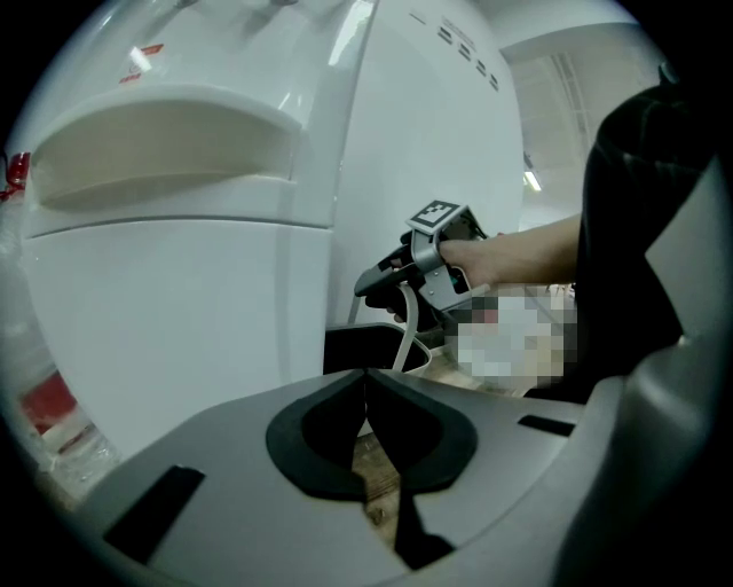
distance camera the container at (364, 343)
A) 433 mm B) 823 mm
A) 433 mm
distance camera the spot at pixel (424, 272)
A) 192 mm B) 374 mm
A) 192 mm
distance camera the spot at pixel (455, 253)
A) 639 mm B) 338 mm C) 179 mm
C) 179 mm
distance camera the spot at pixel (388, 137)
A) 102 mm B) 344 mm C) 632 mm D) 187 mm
B) 344 mm
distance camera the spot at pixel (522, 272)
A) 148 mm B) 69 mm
A) 148 mm
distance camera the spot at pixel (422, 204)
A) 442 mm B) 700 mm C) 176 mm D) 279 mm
A) 442 mm
